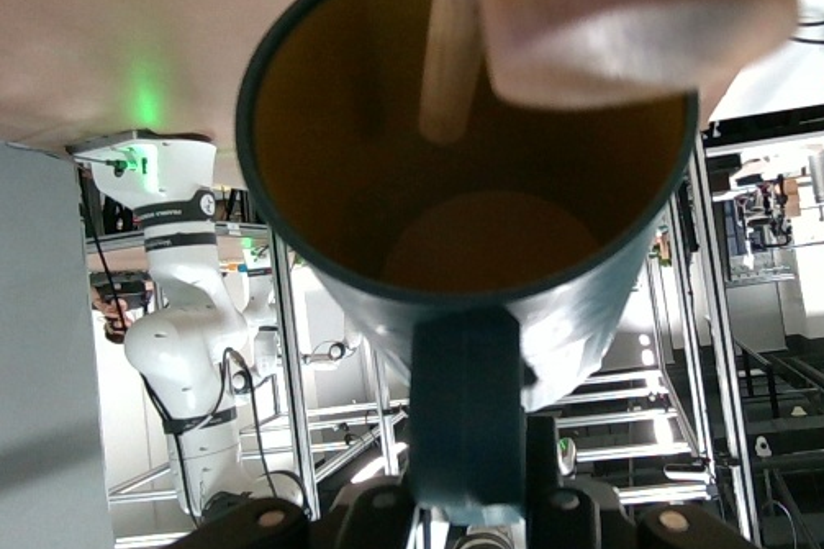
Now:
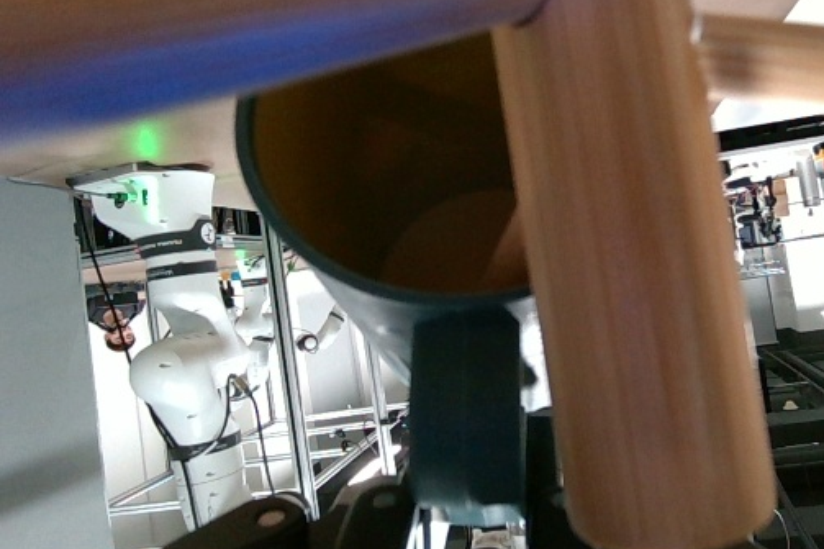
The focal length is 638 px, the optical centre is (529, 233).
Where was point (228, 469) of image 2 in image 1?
[222, 444]
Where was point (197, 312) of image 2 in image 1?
[195, 284]
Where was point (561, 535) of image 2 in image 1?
on the gripper
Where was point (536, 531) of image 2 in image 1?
on the gripper
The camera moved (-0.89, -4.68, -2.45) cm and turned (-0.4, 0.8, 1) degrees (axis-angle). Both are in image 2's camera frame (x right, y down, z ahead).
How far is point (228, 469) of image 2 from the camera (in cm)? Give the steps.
In image 1: (222, 444)
Lens distortion: small
With the camera's turn undone = (222, 444) rotated by (0.4, -0.8, -1) degrees = (215, 446)
Shift in y = 446 - 469 = -23 px
Pixels from centre = 446 - 233 = 213 px
Depth = (focal length × move down - pixels from centre × move ahead) / shift = (638 × (-4.68) - 213 × (-2.45)) / (-23) = (-2985.84 - (-521.85)) / (-23) = -2463.99 / (-23) = 107.1 cm
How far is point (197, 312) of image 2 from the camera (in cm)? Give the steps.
In image 1: (195, 284)
Lens distortion: small
With the camera's turn undone = (195, 284) rotated by (0.4, -0.8, -1) degrees = (185, 286)
Shift in y = 286 - 312 = -26 px
Pixels from centre = 286 - 233 = 53 px
Depth = (focal length × move down - pixels from centre × move ahead) / shift = (638 × (-4.68) - 53 × (-2.45)) / (-26) = (-2985.84 - (-129.85)) / (-26) = -2855.99 / (-26) = 109.8 cm
